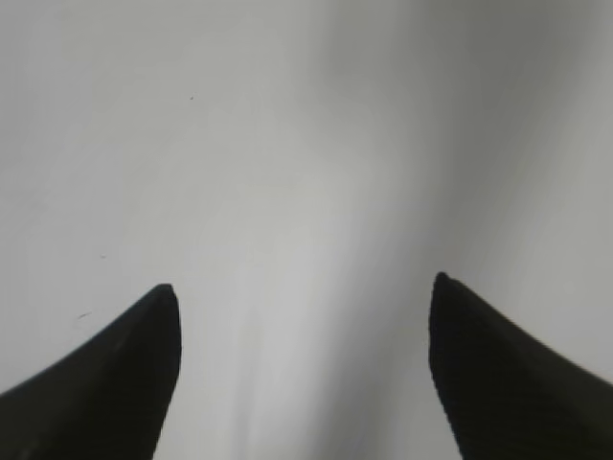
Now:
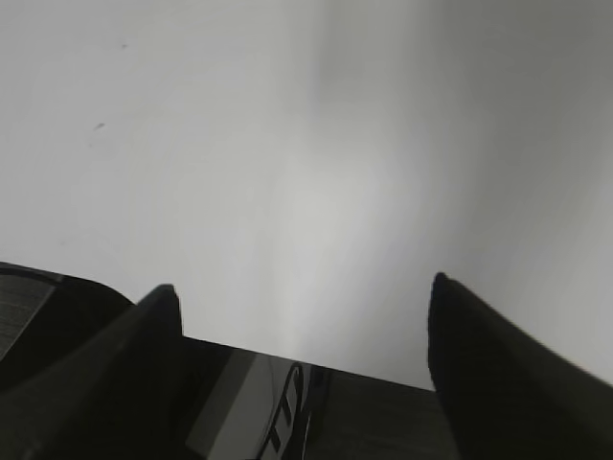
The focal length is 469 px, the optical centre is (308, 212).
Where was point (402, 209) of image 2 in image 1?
[331, 384]
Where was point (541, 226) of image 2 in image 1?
[436, 400]
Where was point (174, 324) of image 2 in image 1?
on the gripper
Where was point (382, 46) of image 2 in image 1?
[311, 270]
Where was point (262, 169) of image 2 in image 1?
[222, 352]
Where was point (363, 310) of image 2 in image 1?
out of view
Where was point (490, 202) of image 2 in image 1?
[397, 382]
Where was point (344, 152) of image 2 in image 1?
[285, 342]
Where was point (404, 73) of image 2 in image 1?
[328, 288]
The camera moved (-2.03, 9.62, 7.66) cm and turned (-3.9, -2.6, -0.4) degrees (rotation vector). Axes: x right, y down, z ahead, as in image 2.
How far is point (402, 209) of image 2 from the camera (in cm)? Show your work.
In image 1: (331, 384)
Lens distortion: small
With the camera's turn undone = (331, 384) rotated by (3.9, 2.6, 0.4) degrees = (351, 349)
Parallax in y = 349 − 209 = 140 px
Pixels from centre = 349 − 212 = 137 px
Depth = (focal length × move down − pixels from centre × move ahead) ÷ parallax = (469 × 9.62 − 137 × 7.66) ÷ 140 = (4511.78 − 1049.42) ÷ 140 = 3462.36 ÷ 140 = 24.7 cm
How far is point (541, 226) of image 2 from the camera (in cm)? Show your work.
In image 1: (436, 400)
Lens distortion: small
With the camera's turn undone = (436, 400) rotated by (3.9, 2.6, 0.4) degrees = (455, 367)
Parallax in y = 367 − 226 = 141 px
Pixels from centre = 367 − 212 = 155 px
Depth = (focal length × move down − pixels from centre × move ahead) ÷ parallax = (469 × 9.62 − 155 × 7.66) ÷ 141 = (4511.78 − 1187.3) ÷ 141 = 3324.48 ÷ 141 = 23.6 cm
